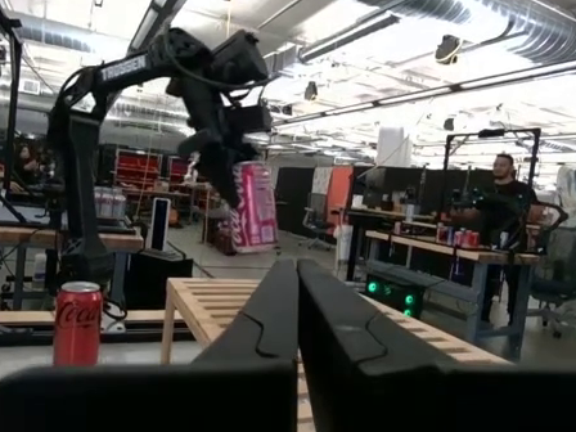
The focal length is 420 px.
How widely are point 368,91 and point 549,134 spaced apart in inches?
83.07

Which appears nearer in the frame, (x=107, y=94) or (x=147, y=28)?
(x=107, y=94)

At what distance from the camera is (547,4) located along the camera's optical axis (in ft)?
10.61

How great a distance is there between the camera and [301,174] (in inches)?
187.68

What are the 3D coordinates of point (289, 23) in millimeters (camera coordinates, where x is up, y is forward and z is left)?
(1617, 3520, -10)

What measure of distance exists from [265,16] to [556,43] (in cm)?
227.9

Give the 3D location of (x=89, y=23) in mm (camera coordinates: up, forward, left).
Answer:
(1602, 3318, 1653)

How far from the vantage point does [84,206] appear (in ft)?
2.21

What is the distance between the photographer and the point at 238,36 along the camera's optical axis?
576mm

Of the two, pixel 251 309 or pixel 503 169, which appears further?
pixel 503 169

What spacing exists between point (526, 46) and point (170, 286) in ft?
12.74

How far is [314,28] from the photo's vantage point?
11.956ft

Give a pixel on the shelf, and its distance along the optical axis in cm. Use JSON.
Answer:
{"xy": [212, 298], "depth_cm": 46.2}

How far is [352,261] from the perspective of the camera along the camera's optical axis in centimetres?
396.6

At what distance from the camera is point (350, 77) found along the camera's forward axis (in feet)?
15.06

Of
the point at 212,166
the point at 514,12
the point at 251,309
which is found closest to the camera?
the point at 251,309

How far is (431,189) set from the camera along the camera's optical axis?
385.4 centimetres

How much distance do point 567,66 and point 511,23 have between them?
1067 mm
